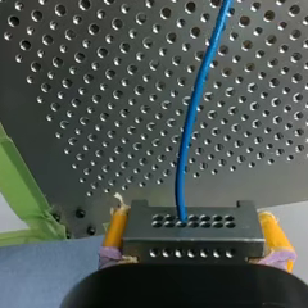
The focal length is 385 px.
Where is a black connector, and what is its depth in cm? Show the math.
Pixel: (192, 239)
Edge pixels: (124, 231), (262, 232)
Span in the image = √((262 - 124)² + (232 - 231)²) = 138 px
Physical span ≈ 4.0 cm
Distance = focal length · physical span / span in the image = 385 · 4.0 / 138 = 11.2 cm
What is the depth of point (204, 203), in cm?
44.2
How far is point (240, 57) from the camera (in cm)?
33.4
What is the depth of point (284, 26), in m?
0.319
